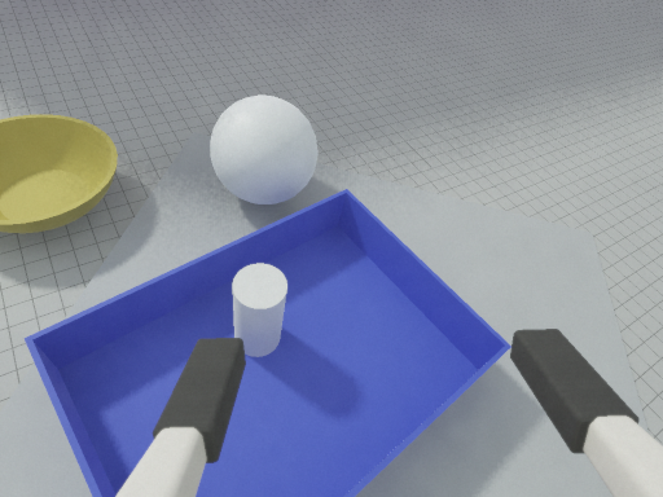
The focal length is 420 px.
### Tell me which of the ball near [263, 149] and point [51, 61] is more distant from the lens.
That's point [51, 61].

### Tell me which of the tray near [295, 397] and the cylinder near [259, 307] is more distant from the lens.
That's the tray.

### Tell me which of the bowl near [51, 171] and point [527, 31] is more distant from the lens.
That's point [527, 31].

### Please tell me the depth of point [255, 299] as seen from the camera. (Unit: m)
About 0.179 meters.

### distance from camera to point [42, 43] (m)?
0.362 meters, roughly.

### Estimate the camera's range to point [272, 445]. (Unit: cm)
Looks like 18.9 centimeters.

